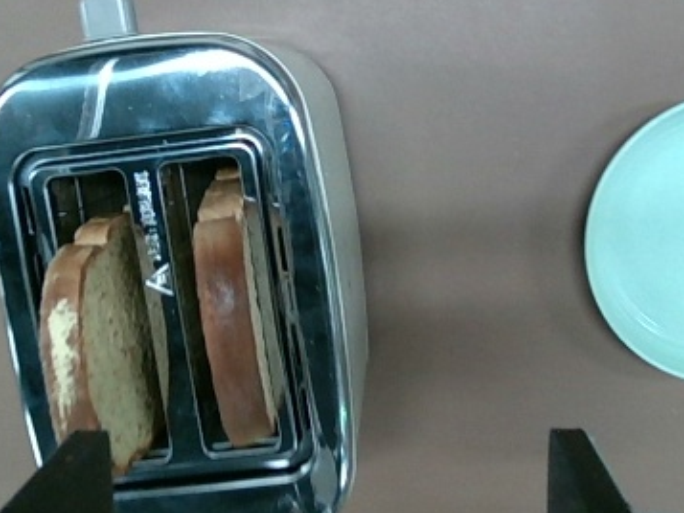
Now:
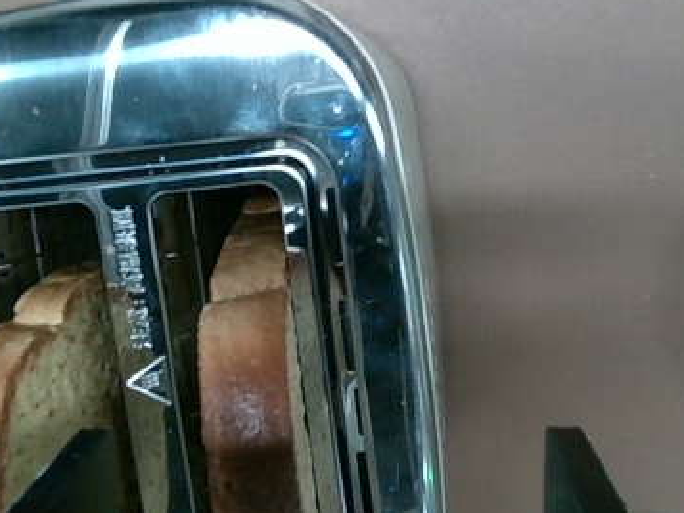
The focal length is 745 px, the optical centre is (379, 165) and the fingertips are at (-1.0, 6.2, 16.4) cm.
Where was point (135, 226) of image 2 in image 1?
[149, 183]
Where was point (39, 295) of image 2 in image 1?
[88, 229]
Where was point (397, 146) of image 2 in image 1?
[311, 131]
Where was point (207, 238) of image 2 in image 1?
[193, 194]
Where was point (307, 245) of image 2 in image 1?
[256, 194]
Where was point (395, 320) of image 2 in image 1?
[311, 236]
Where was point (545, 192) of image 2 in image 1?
[439, 168]
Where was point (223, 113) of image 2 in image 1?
[203, 113]
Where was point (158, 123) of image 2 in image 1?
[163, 119]
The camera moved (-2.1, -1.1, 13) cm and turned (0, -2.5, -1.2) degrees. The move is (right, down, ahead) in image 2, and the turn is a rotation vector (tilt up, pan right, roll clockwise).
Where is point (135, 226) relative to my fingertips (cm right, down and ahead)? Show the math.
In image 1: (149, 183)
Lens distortion: small
With the camera's turn undone = (149, 183) rotated by (0, 2.5, 1.2) degrees = (184, 178)
Disparity in x = 184 − 135 = 49 px
Pixels from centre = 184 − 379 = -195 px
Depth = (focal length × move right − pixels from centre × move ahead) / disparity = (745 × (-2.1) − (-195) × 13) / 49 = (-1564.5 − (-2535)) / 49 = 970.5 / 49 = 19.8 cm
Right of the camera = (x − centre x) × depth / focal length = (135 − 379) × 19.8 / 745 = -6.5 cm
Down from the camera = (y − centre y) × depth / focal length = (226 − 165) × 19.8 / 745 = 1.6 cm
From the fingertips = (right, down, depth) − fingertips = (-6.5, 1.6, 19.8) − (-1.0, 6.2, 16.4) = (-5.5, -4.6, 3.4) cm
Between the fingers? no
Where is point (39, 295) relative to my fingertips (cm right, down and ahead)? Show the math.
In image 1: (88, 229)
Lens distortion: small
With the camera's turn undone = (88, 229) rotated by (0, 2.5, 1.2) degrees = (124, 222)
Disparity in x = 124 − 39 = 85 px
Pixels from centre = 124 − 379 = -255 px
Depth = (focal length × move right − pixels from centre × move ahead) / disparity = (745 × (-2.1) − (-255) × 13) / 85 = (-1564.5 − (-3315)) / 85 = 1750.5 / 85 = 20.6 cm
Right of the camera = (x − centre x) × depth / focal length = (39 − 379) × 20.6 / 745 = -9.4 cm
Down from the camera = (y − centre y) × depth / focal length = (295 − 165) × 20.6 / 745 = 3.6 cm
From the fingertips = (right, down, depth) − fingertips = (-9.4, 3.6, 20.6) − (-1.0, 6.2, 16.4) = (-8.4, -2.6, 4.2) cm
Between the fingers? no
